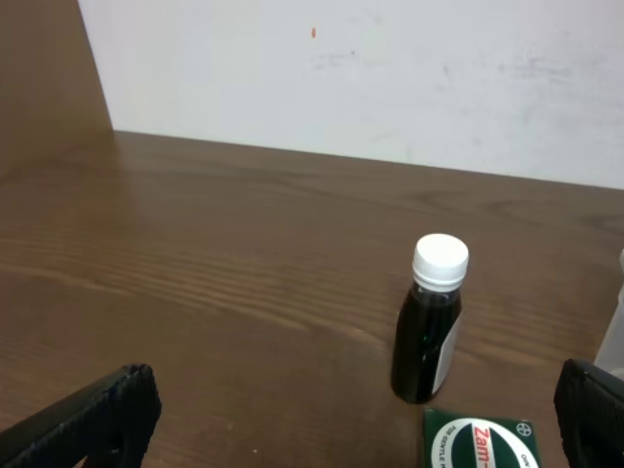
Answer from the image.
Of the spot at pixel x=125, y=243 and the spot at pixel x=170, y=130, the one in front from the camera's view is the spot at pixel x=125, y=243.
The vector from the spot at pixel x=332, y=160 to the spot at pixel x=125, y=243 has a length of 30.2 cm.
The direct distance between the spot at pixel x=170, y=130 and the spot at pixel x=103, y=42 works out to 15.6 cm.
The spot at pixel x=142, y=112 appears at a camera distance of 70.8 cm.
